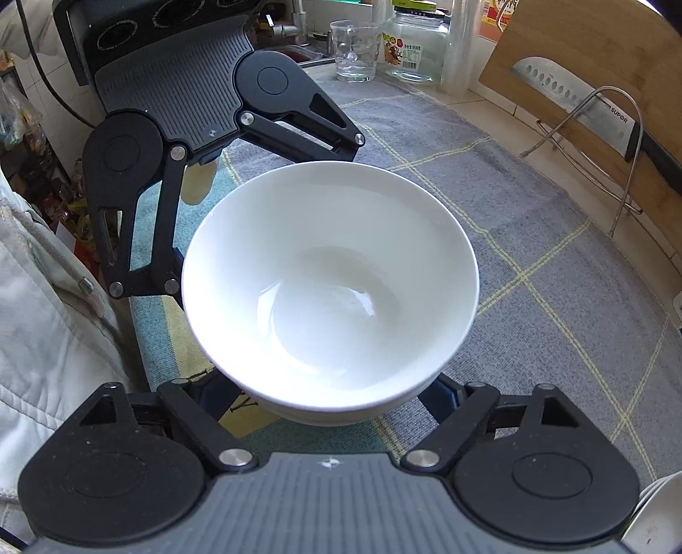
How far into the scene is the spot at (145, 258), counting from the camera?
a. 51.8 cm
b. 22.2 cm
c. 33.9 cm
b
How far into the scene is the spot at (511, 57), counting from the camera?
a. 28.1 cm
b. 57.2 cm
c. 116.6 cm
a
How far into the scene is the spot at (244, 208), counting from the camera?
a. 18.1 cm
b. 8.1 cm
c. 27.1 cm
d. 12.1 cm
d
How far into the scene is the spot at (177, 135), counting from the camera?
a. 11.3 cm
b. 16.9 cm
a
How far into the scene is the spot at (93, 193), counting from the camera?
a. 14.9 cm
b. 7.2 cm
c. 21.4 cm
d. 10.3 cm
d
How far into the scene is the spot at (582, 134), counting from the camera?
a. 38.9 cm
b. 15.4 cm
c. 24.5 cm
c
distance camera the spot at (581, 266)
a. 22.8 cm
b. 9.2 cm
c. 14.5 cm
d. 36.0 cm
a
